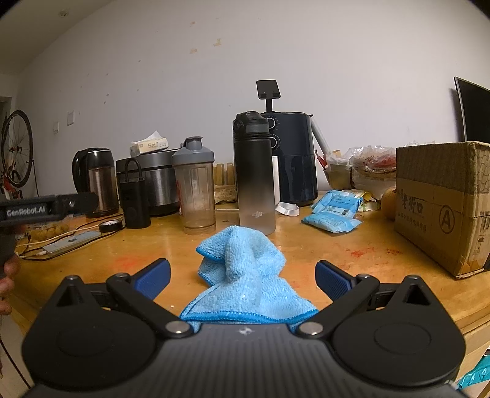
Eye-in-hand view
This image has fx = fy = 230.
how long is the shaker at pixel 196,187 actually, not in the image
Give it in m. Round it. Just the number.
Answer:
0.20
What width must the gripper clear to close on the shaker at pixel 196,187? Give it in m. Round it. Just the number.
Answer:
0.08
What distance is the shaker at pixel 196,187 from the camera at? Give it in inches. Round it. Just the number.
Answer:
19
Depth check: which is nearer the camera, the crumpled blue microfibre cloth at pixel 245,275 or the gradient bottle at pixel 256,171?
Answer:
crumpled blue microfibre cloth
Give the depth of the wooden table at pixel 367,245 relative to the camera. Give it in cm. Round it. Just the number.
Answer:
34
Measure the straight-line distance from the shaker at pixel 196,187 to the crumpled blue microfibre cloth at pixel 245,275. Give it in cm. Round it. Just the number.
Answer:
32
